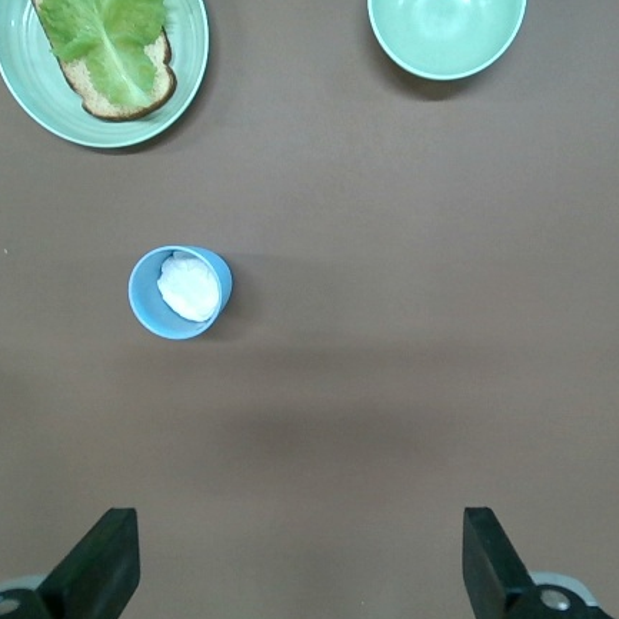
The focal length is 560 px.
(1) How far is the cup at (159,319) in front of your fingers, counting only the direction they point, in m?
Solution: ~0.352 m
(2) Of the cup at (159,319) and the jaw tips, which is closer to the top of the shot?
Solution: the cup at (159,319)
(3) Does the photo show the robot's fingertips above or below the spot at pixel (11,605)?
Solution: above
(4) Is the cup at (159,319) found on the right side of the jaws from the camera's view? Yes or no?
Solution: no
